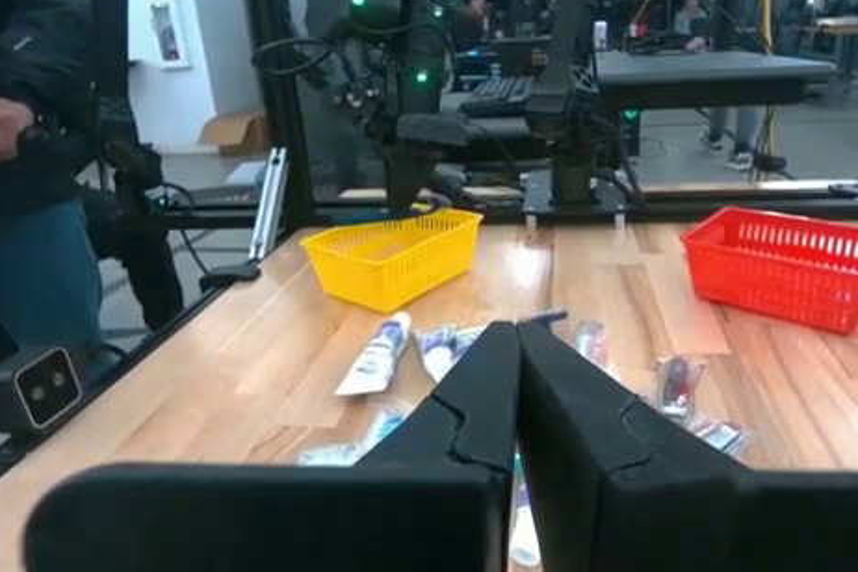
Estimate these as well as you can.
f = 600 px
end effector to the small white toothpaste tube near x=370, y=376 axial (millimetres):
267
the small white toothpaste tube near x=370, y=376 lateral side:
left
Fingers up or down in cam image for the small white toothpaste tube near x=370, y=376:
down
